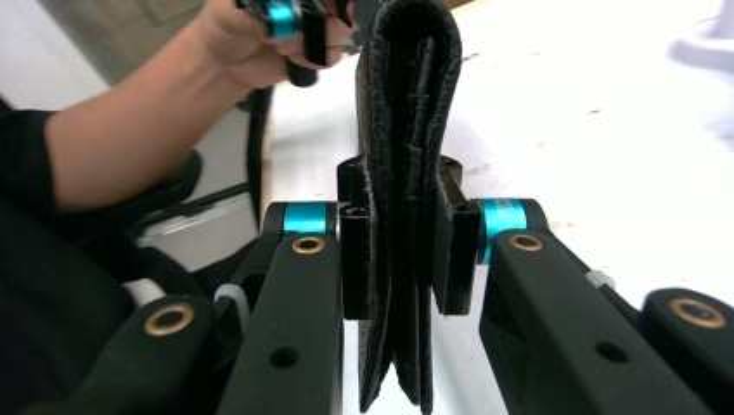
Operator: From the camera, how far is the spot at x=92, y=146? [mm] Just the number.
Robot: 358
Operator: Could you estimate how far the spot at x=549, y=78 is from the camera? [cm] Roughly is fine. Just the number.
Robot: 32
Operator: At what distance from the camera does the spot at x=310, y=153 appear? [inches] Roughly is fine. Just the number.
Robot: 14
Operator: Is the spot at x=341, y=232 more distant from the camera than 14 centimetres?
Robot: no
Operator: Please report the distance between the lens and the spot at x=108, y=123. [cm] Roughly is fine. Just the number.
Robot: 36
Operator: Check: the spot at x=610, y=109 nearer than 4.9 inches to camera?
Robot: no
